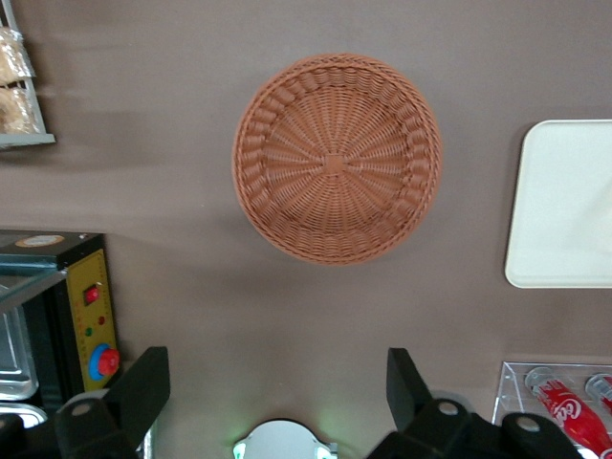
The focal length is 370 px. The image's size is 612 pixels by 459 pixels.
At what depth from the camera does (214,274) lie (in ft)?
2.07

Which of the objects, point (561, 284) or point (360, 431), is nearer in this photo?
point (561, 284)

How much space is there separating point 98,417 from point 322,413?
67.4 cm

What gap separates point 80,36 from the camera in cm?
53.5

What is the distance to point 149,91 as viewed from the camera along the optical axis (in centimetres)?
55.2

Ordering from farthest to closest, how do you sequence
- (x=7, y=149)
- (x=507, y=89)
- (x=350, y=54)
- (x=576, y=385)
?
(x=576, y=385) > (x=7, y=149) > (x=507, y=89) > (x=350, y=54)

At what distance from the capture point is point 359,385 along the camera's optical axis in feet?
2.24

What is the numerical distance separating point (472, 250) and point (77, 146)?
0.65 metres

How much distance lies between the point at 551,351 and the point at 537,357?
2.4 cm

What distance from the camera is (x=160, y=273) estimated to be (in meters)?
0.64

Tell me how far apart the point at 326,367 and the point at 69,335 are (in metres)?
0.42

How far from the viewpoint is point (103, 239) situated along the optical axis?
61.8cm

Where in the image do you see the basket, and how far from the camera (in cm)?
[338,157], 55.6 cm

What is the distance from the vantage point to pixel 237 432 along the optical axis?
2.376 feet

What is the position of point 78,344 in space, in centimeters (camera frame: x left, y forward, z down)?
(34.3, 55.0, 16.5)

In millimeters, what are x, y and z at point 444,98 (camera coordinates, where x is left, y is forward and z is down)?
(-198, 540, -200)

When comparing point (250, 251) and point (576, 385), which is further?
point (576, 385)

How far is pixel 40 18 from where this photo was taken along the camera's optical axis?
0.53 metres
